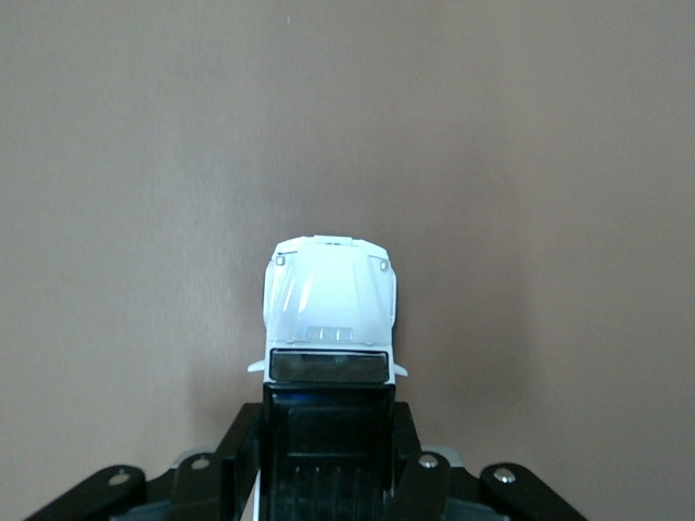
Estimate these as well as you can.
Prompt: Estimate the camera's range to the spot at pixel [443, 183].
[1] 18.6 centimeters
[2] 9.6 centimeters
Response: 1

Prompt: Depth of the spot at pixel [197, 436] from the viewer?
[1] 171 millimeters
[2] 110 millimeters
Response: 1

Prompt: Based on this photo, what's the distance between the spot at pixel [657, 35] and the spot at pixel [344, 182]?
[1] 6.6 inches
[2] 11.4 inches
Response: 1

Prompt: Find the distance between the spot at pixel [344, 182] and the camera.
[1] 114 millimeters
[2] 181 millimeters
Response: 2

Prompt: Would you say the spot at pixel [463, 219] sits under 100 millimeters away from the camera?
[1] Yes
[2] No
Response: 2

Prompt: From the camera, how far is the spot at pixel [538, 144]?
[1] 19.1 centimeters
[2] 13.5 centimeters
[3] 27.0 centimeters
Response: 1

